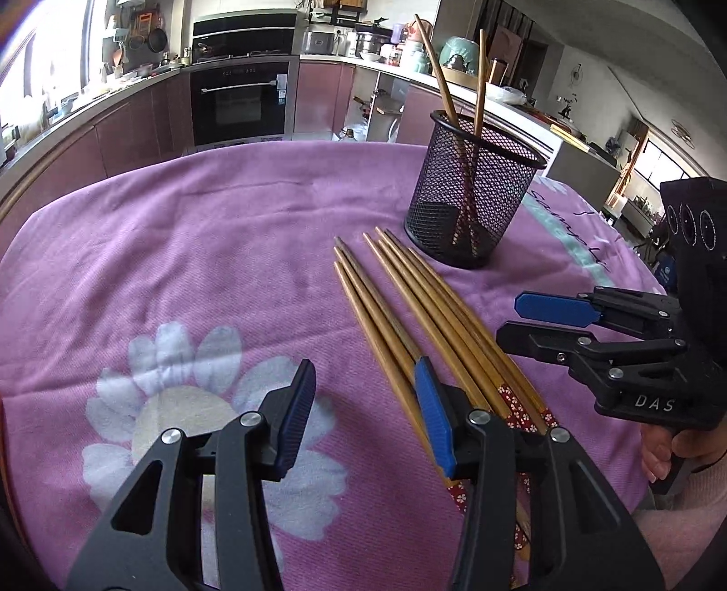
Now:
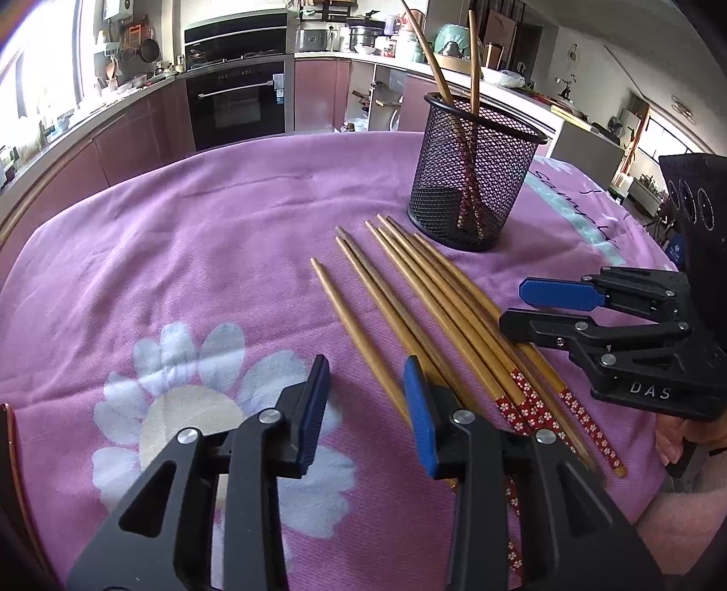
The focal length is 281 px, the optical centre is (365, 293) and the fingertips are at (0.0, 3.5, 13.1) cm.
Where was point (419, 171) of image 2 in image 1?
[419, 187]
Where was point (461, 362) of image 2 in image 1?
[450, 376]
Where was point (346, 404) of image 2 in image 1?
[339, 412]
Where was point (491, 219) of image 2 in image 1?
[486, 238]
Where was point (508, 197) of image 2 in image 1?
[503, 217]
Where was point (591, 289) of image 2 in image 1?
[588, 306]
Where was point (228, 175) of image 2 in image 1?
[231, 175]
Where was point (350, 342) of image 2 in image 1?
[345, 352]
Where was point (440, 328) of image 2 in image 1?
[432, 343]
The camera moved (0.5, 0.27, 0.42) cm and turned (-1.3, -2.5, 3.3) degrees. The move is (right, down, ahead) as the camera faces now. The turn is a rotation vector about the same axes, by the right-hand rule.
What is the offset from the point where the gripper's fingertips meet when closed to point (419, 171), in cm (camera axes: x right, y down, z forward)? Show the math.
In image 1: (419, 187)
Lens distortion: small
Without the rotation = (419, 187) rotated by (1.3, 2.5, -3.3) degrees = (426, 175)
Shift in x = 426 − 419 = 7 px, too small to triangulate
Estimated depth ≈ 18.5 cm
Right of the camera ≈ 3.9 cm
Down from the camera ≈ -8.8 cm
From the fingertips = (right, down, depth) − fingertips = (3.9, -8.8, 18.5) − (0.0, 3.5, 13.1) = (3.9, -12.3, 5.4) cm
Is that point where the fingertips would close? no
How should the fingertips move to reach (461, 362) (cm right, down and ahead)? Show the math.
In image 1: (450, 376)
Lens distortion: small
Without the rotation = (450, 376) rotated by (1.3, 2.5, -3.3) degrees = (468, 365)
Shift in x = 468 − 461 = 7 px, too small to triangulate
Estimated depth ≈ 13.4 cm
Right of the camera ≈ 4.9 cm
Down from the camera ≈ 3.5 cm
From the fingertips = (right, down, depth) − fingertips = (4.9, 3.5, 13.4) − (0.0, 3.5, 13.1) = (4.9, 0.0, 0.3) cm
Is that point where the fingertips would close? maybe
